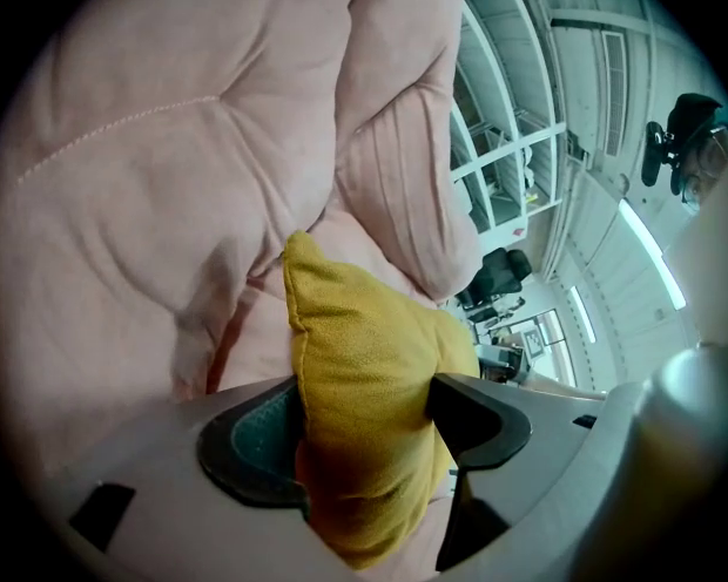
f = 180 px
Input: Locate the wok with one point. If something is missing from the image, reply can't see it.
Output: can't see it
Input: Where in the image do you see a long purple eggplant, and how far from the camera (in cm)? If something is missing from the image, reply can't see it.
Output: can't see it
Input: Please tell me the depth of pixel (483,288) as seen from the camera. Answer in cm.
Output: 159.1 cm from the camera.
